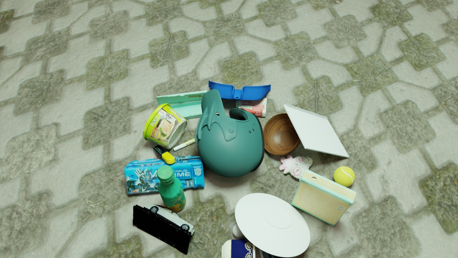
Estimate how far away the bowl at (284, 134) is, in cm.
112.6
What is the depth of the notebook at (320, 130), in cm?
109.7
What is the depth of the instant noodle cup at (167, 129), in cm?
111.9
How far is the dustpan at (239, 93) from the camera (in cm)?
117.3
